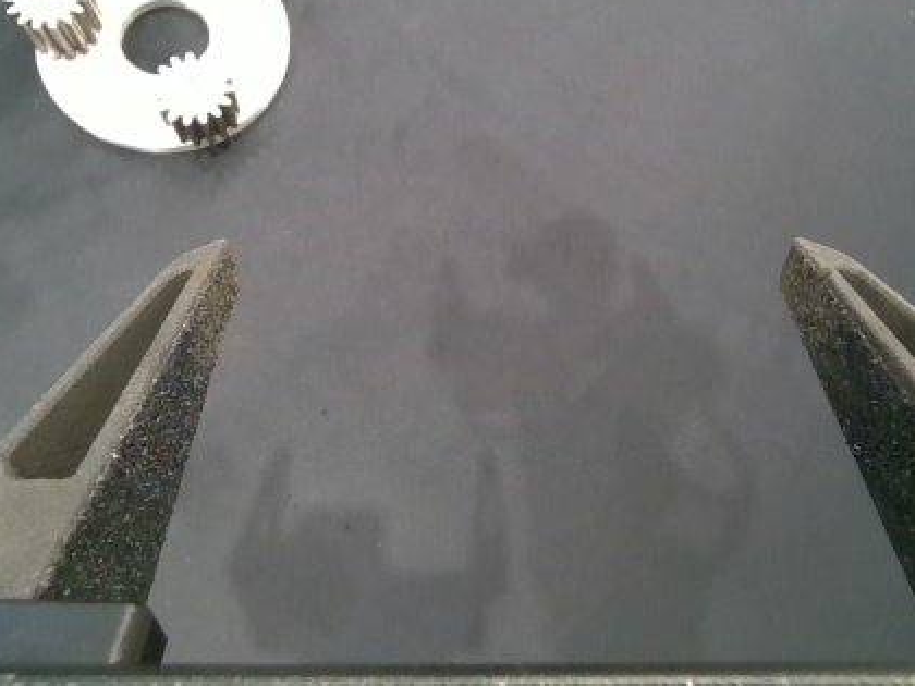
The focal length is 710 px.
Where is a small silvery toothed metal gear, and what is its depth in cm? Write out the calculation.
Position in the image: (77, 3)
Endpoints: (41, 78), (283, 15)
Size in pixels = √((283 − 41)² + (78 − 15)²) = 250 px
Physical size ≈ 13.9 cm
Distance = focal length × physical size ÷ size in pixels = 710 × 13.9 ÷ 250 = 39.5 cm
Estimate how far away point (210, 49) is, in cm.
40.2
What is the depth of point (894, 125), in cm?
45.5
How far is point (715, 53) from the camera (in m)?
0.45
